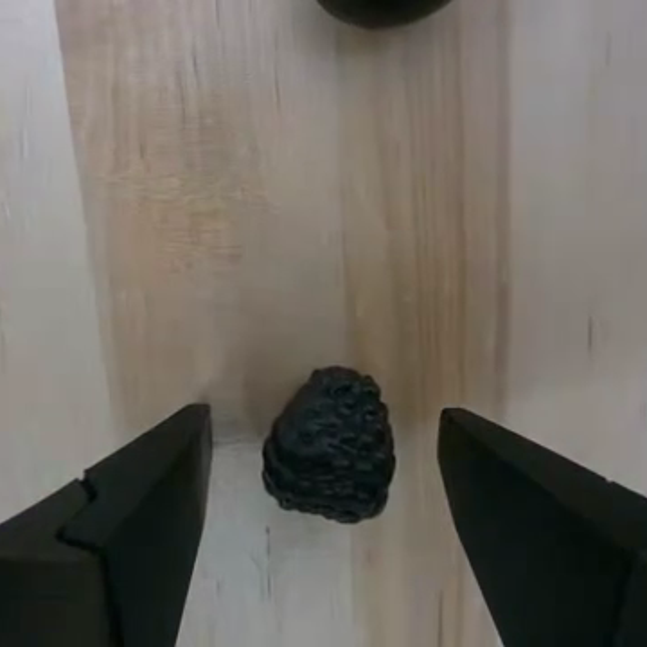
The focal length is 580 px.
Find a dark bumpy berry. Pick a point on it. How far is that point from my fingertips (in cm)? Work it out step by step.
Where the fingertips would meet: pixel (327, 430), depth ~ 11.0 cm
Dark bumpy berry: pixel (329, 448), depth ~ 11.8 cm
Forward = object depth - fingertip depth = 11.8 - 11.0 = 0.8 cm
Right of the fingertips ~ 0.1 cm
Down from the fingertips ~ 0.5 cm
Total distance = sqrt(forward**2 + right**2 + down**2) = sqrt(0.8**2 + 0.1**2 + 0.5**2) = 0.9 cm
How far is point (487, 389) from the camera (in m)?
0.149
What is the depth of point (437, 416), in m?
0.147
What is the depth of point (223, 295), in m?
0.131
